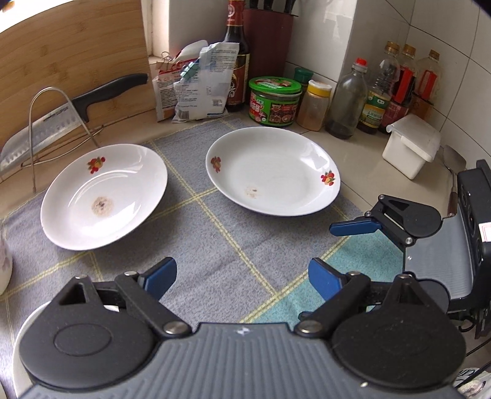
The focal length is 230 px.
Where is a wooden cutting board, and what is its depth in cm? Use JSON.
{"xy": [79, 44], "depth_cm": 21.9}
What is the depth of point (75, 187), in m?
0.260
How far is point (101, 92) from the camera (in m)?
0.265
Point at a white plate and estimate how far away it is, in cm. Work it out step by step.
Location: (272, 171)
Opposite edges: (206, 159), (340, 182)
Size in pixels = sqrt((340 - 206)^2 + (182 - 159)^2) = 136 px
Actual size ≈ 17.6 cm
Depth = focal length * actual size / size in pixels = 230 * 17.6 / 136 = 29.8 cm
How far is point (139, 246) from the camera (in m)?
0.228
